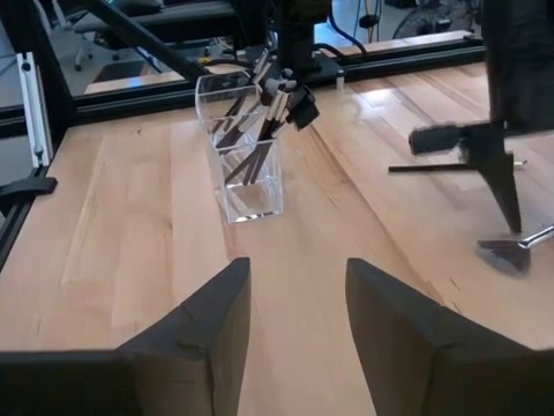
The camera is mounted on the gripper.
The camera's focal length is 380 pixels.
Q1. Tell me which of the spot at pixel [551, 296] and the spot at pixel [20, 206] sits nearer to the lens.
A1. spot at pixel [551, 296]

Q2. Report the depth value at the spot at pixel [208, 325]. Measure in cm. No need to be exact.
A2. 7

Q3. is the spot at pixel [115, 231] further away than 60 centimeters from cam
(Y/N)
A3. N.

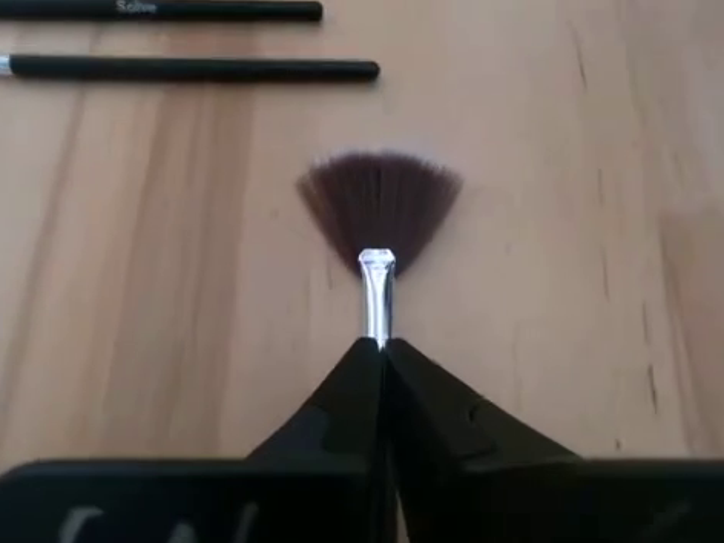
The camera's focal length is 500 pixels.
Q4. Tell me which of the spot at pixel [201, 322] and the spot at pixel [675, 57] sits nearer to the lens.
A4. spot at pixel [201, 322]

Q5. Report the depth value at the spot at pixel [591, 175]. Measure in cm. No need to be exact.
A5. 13

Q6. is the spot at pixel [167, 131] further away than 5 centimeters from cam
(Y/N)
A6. Y.

